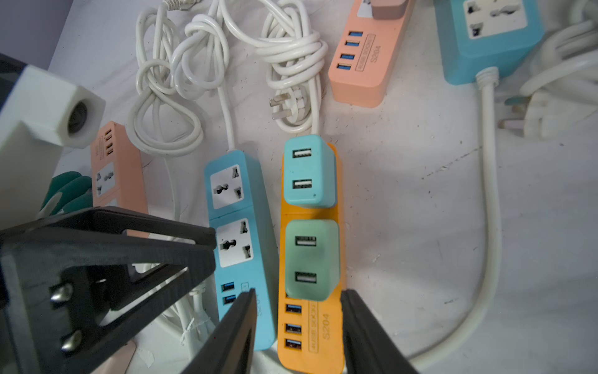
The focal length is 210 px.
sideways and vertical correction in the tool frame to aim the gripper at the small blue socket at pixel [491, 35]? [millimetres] 140 mm right, 109 mm up
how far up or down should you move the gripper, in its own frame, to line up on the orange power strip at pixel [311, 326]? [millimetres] 71 mm down
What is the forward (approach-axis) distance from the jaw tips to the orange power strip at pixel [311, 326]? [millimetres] 33 mm
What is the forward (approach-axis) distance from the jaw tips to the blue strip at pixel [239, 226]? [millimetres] 90 mm
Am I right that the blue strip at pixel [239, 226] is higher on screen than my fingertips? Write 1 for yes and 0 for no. 1
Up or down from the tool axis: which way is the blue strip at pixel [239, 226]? down
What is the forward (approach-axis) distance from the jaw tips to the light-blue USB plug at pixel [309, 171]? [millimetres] 59 mm
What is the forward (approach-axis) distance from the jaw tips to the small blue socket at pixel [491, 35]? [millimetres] 117 mm
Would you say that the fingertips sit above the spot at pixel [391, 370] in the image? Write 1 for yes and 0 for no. 1
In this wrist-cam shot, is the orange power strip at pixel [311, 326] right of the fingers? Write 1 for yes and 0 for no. 1
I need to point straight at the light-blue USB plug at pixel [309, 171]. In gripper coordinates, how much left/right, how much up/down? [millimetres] 8 mm right, 35 mm up
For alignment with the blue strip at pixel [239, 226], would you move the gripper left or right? left
